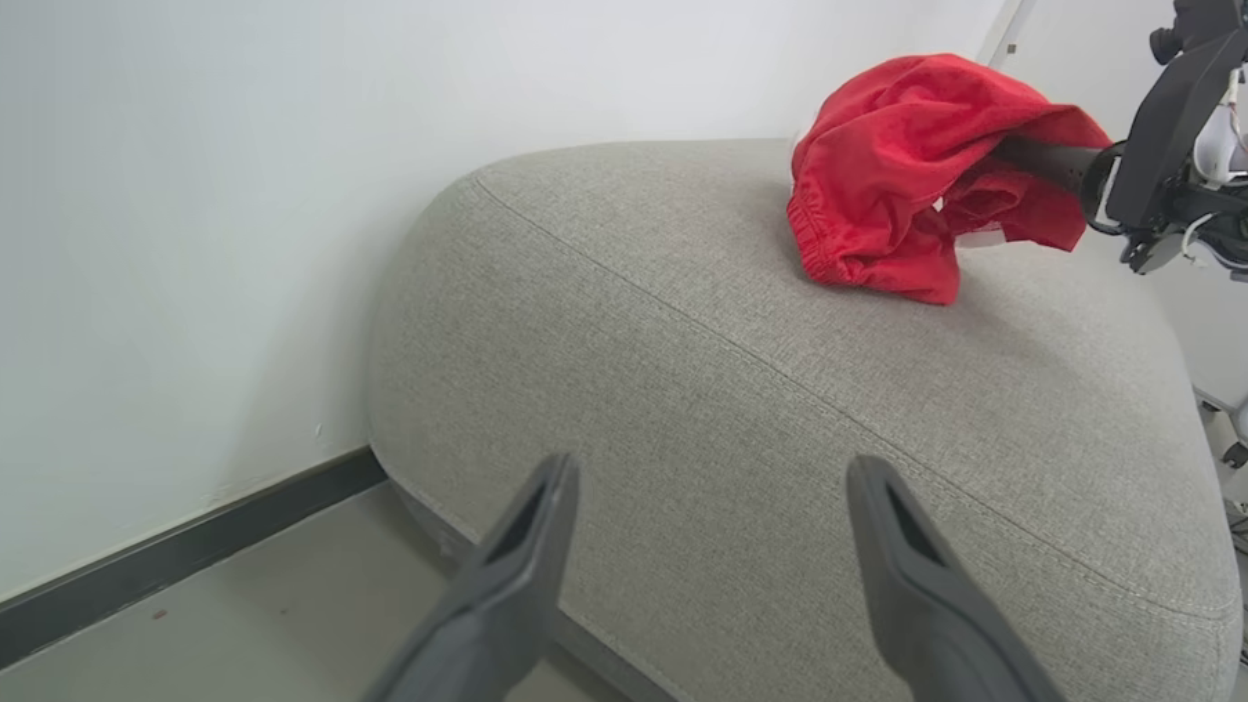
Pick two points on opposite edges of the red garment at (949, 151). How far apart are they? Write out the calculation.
Physical size ≈ 13.8 cm
Opposite edges: (922, 302), (967, 60)
Apparent size = √((967 − 922)² + (302 − 60)²) = 246 px
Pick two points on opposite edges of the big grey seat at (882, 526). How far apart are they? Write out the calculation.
Physical size ≈ 55.4 cm
Opposite edges: (370, 330), (1239, 664)
Apparent size = √((1239 − 370)² + (664 − 330)²) = 931 px
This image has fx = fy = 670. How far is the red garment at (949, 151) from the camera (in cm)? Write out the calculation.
Distance from the camera = focal length × physical size ÷ apparent size = 670 × 13.8 ÷ 246 = 37.6 cm
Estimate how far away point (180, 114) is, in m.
0.321
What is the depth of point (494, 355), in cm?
40.1
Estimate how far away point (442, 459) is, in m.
0.451
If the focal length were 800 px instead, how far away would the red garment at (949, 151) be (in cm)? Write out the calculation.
Distance from the camera = focal length × physical size ÷ apparent size = 800 × 13.8 ÷ 246 = 44.9 cm
